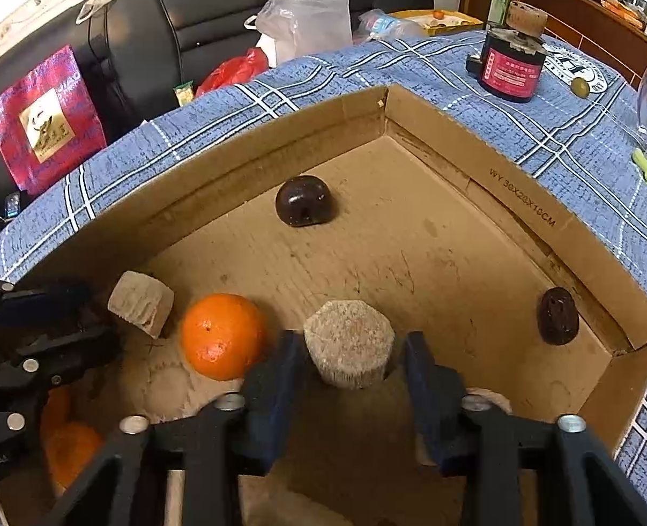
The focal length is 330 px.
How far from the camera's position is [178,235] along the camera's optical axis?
0.164 meters

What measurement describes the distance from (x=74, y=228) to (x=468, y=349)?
235 mm

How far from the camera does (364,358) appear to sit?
0.106 m

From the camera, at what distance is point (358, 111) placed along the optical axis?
17.7cm

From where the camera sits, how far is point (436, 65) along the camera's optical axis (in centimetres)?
24.0

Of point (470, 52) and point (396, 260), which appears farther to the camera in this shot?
point (470, 52)

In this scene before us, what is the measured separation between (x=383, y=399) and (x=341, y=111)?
148 mm

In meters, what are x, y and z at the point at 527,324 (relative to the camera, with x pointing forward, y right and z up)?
(0.129, 0.093, -0.029)

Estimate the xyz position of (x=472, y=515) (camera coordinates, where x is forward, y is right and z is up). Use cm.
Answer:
(4.4, 2.7, -4.8)

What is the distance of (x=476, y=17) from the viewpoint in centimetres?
94.6

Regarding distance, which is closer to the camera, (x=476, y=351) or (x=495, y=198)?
(x=476, y=351)

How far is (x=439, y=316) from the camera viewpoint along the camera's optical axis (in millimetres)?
135

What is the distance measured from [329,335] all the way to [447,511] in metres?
0.085

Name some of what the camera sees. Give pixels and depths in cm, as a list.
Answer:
- red label [510, 69]: 20.6 cm
- open cardboard box [515, 184]: 13.4 cm
- orange [223, 335]: 10.8 cm
- beige block [349, 345]: 10.8 cm

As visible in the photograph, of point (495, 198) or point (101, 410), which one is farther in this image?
point (495, 198)

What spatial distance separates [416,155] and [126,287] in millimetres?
170

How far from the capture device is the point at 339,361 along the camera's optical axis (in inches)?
4.14

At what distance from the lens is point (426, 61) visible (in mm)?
251
